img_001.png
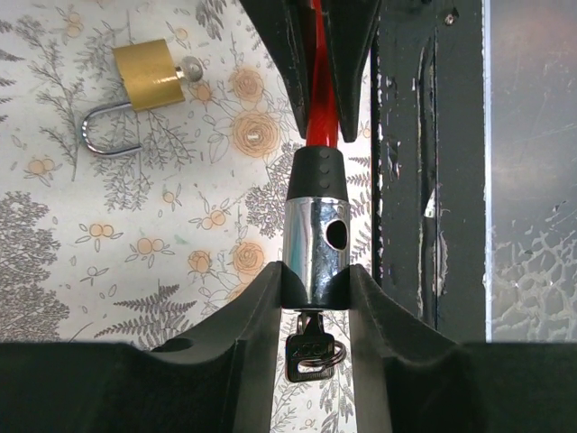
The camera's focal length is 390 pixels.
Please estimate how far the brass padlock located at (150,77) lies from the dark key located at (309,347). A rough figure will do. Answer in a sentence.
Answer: They're about 249 mm apart.
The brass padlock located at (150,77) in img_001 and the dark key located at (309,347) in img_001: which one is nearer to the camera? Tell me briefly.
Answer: The dark key, I think.
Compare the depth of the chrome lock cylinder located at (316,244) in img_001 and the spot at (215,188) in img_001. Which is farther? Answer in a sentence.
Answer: The spot at (215,188) in img_001, it's more distant.
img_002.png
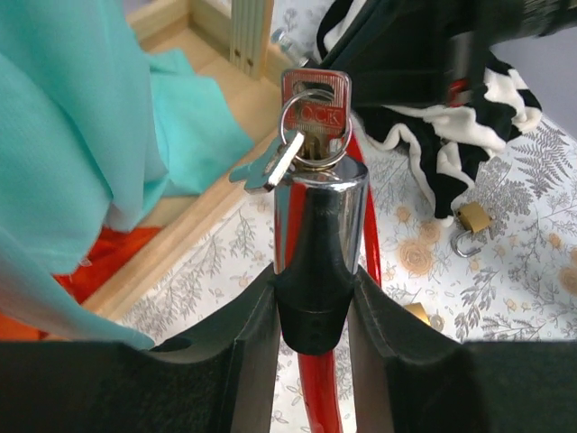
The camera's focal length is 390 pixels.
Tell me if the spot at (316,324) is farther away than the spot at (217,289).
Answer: No.
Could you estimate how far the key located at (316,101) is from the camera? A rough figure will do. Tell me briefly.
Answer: Somewhere near 101 mm.
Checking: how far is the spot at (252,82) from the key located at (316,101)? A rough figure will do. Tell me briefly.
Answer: Just about 437 mm.
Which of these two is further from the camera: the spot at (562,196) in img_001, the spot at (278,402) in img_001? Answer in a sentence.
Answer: The spot at (562,196) in img_001 is farther.
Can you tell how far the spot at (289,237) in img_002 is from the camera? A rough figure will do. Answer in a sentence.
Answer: Its depth is about 106 mm.
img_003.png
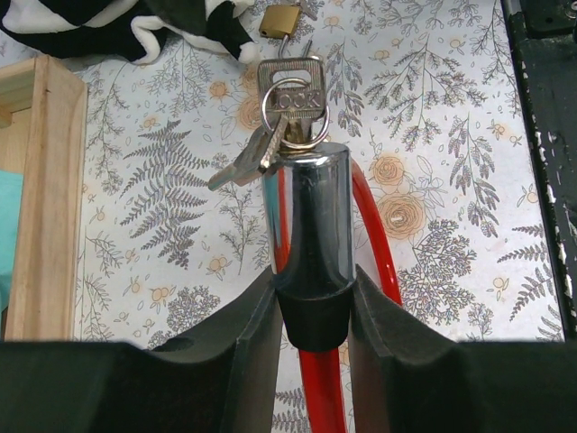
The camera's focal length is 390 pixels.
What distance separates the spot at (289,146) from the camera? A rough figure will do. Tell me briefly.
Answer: Depth: 99 mm.
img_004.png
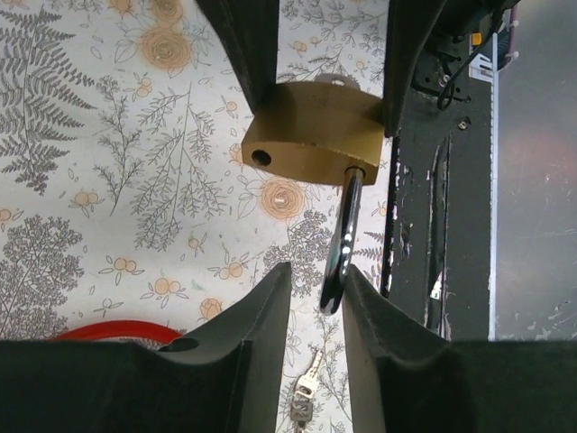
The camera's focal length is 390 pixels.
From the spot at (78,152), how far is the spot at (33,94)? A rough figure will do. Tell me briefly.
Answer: roughly 59 mm
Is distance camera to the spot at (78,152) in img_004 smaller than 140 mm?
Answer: No.
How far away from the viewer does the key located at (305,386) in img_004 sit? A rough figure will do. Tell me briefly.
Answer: Depth: 334 mm.
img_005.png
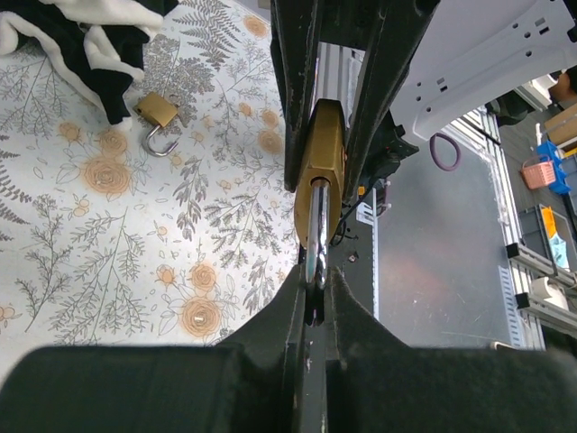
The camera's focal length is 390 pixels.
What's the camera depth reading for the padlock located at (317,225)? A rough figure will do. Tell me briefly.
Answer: About 126 mm from the camera.
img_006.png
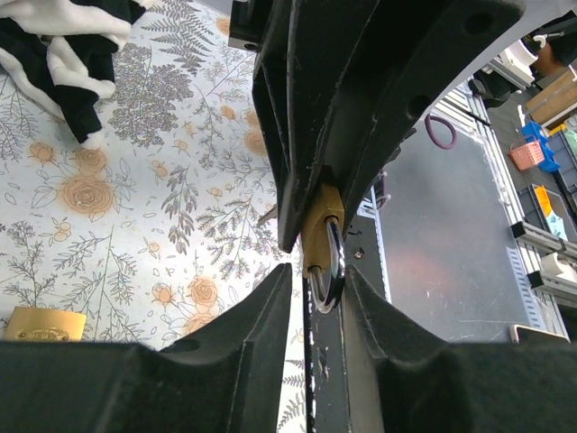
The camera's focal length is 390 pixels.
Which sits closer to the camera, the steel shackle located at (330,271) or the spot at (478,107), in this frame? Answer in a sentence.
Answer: The steel shackle located at (330,271) sits closer.
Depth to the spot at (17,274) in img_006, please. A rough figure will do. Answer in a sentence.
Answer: The depth is 323 mm.
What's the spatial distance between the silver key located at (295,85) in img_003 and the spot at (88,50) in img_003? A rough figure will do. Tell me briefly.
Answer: Around 445 mm, point to point.
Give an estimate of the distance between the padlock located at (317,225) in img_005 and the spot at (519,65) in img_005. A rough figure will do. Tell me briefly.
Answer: Roughly 360 mm in a straight line.
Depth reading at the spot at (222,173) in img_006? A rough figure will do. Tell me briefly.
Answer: Looks like 469 mm.
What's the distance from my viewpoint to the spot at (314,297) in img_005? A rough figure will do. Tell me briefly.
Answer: Depth: 115 mm.
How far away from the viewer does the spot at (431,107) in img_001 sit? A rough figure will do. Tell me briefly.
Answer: 372 mm.
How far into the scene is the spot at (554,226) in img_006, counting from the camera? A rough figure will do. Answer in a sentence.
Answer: The camera is 2549 mm from the spot at (554,226) in img_006.
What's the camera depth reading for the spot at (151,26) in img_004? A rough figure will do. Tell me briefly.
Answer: Approximately 364 mm.
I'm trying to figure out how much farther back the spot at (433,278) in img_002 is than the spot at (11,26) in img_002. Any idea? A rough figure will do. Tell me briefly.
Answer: 320 mm.
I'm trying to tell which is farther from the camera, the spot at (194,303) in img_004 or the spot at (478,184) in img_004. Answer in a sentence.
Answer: The spot at (478,184) in img_004 is the more distant one.
